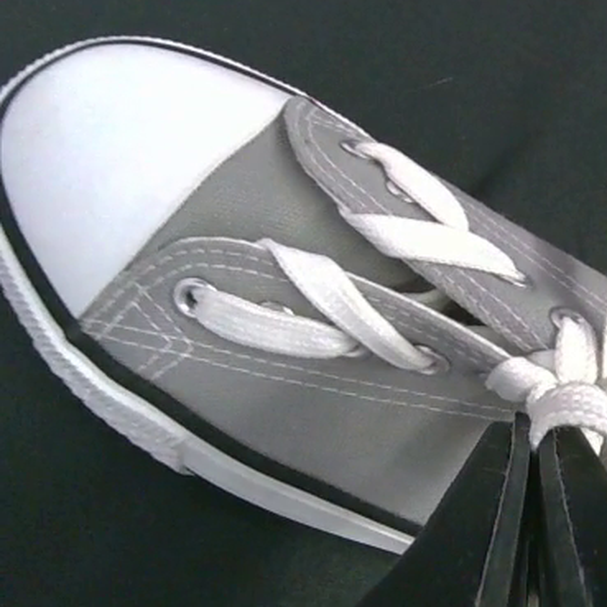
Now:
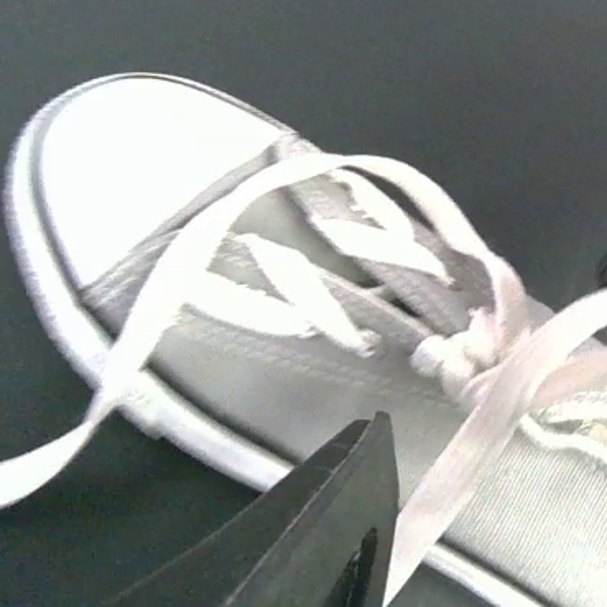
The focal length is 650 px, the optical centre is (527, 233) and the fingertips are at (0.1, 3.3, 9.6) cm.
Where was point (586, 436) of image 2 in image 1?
out of view
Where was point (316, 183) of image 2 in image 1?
[342, 162]
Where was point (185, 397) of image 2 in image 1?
[212, 439]
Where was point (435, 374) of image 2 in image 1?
[521, 397]
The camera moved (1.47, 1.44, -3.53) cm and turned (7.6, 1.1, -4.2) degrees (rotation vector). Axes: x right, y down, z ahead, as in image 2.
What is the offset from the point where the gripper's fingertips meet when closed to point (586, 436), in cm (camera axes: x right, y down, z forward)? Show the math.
Same point in image 1: out of view, so can't triangulate
Depth by eye ≈ 16.6 cm
Right of the camera = (x - centre x) × depth / focal length = (586 - 527) × 16.6 / 650 = 1.5 cm
Down from the camera = (y - centre y) × depth / focal length = (436 - 233) × 16.6 / 650 = 5.2 cm
From the fingertips = (right, down, depth) - fingertips = (1.5, 5.2, 16.6) - (0.1, 3.3, 9.6) = (1.4, 1.9, 7.0) cm
If I closed now, would that point be between the fingertips? no
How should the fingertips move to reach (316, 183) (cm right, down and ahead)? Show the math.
Same point in image 1: (342, 162)
Lens distortion: small
Corrected for the turn = (342, 162) rotated by (-7.6, -1.1, 4.2) degrees = (332, 234)
Disparity in y = 234 - 183 = 51 px
Pixels from centre = 234 - 233 = 1 px
Depth = (focal length × move down - pixels from centre × move ahead) / disparity = (650 × 1.44 - 1 × (-3.53)) / 51 = (936 - (-3.53)) / 51 = 939.53 / 51 = 18.4 cm
Right of the camera = (x - centre x) × depth / focal length = (316 - 527) × 18.4 / 650 = -6.0 cm
Down from the camera = (y - centre y) × depth / focal length = (183 - 233) × 18.4 / 650 = -1.4 cm
From the fingertips = (right, down, depth) - fingertips = (-6.0, -1.4, 18.4) - (0.1, 3.3, 9.6) = (-6.1, -4.7, 8.8) cm
If I closed now, would that point be between the fingertips? no
